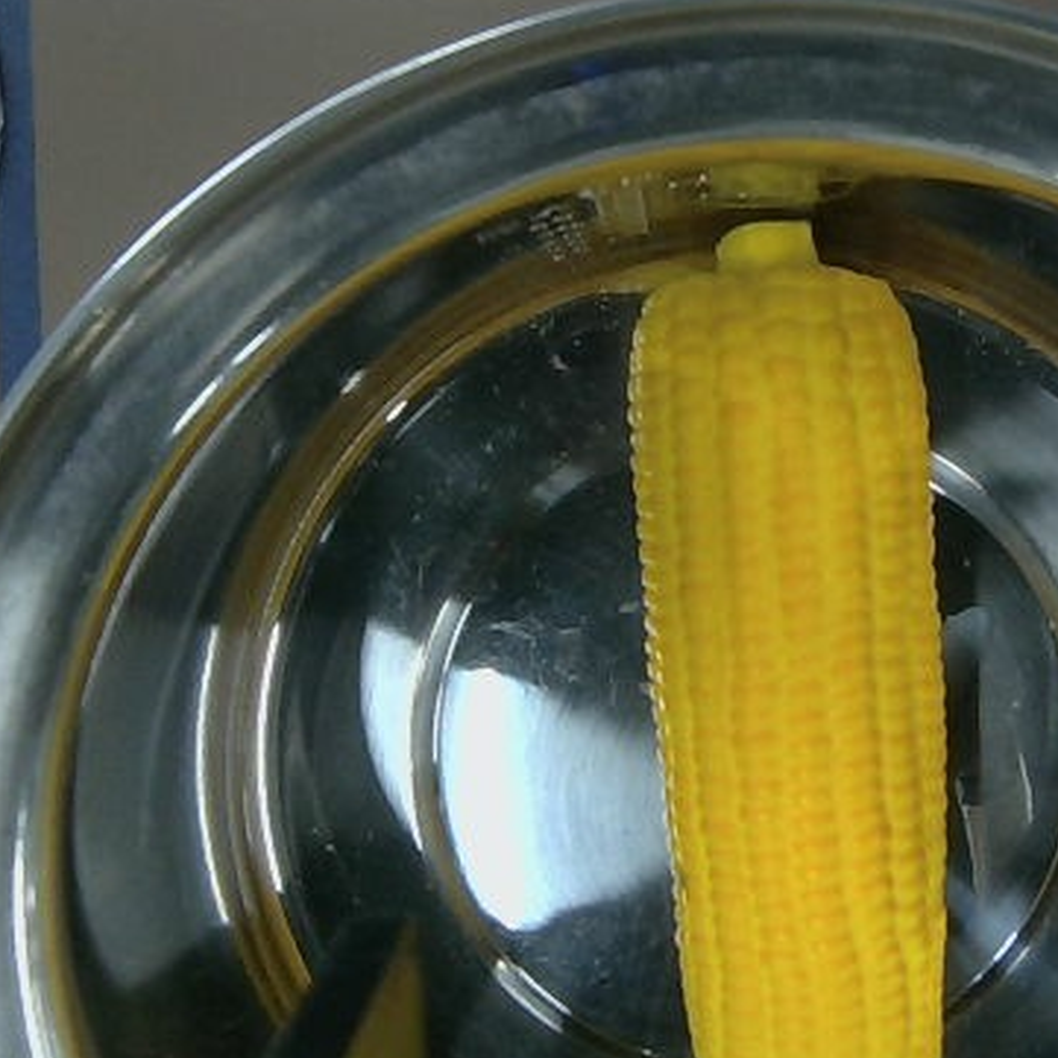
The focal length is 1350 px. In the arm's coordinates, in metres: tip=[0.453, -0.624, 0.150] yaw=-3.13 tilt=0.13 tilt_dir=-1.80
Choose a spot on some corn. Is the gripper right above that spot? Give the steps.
Corn: at (775, 397)
Going straight down, the gripper lands at: (787, 836)
Gap right in the image ≈ -0.001 m
Gap up in the image ≈ 0.069 m
Image right, in the arm's axes = (cos(yaw), sin(yaw)) = (cos(-3.13), sin(-3.13)) = (-1.000, -0.012)
Image up, in the arm's axes = (-sin(yaw), cos(yaw)) = (0.012, -1.000)
Move = gap right · image right + gap up · image up = -0.001 · (-1.000, -0.012) + 0.069 · (0.012, -1.000) = (0.002, -0.069) m
Goal = tip + move = (0.453, -0.624) + (0.002, -0.069) = (0.455, -0.693) m
Distance to move = √(0.002² + (-0.069)²) = 0.069 m
Lined up (within 0.02 m)? 0.069 ≥ 0.02, so no
